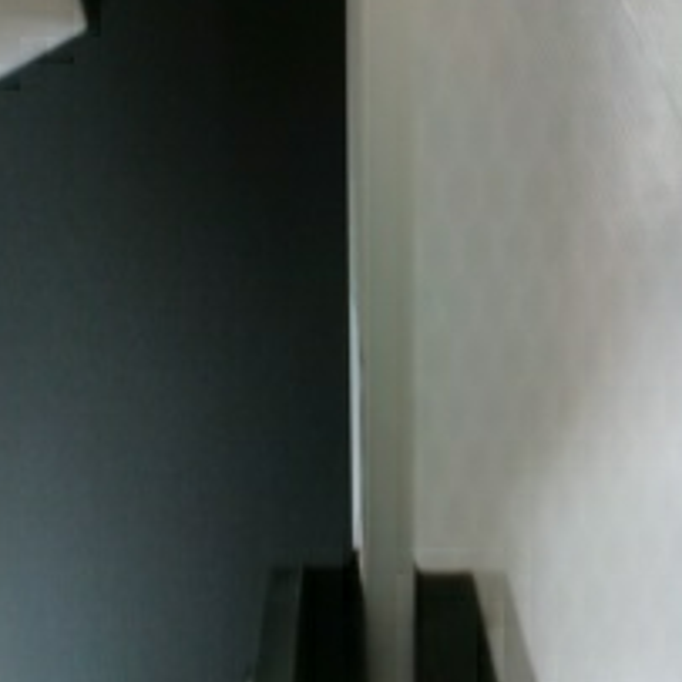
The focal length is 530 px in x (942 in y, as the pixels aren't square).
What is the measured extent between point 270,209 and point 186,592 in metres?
0.046

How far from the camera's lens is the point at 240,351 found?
0.323ft

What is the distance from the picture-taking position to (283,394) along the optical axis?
10.0cm

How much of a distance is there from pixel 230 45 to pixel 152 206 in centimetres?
2.1

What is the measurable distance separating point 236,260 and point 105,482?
3.5cm

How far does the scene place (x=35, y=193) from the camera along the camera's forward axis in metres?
0.094

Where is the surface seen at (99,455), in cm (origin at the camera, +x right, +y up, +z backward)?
(-4.5, -1.2, -10.1)

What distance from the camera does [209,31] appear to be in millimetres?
91

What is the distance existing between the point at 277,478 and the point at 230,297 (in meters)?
0.022

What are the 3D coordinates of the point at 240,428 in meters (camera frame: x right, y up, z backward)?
(-0.019, -0.009, -0.101)

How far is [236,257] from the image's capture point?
9.6 centimetres

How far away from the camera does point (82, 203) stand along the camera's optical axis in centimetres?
9.4

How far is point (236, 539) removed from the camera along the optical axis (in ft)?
0.340

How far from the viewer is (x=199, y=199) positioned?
0.095 m

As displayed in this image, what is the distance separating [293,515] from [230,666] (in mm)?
22

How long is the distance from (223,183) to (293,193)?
1.3 cm

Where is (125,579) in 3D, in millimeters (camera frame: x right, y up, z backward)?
(-42, -26, -104)

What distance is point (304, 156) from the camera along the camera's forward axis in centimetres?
9.4
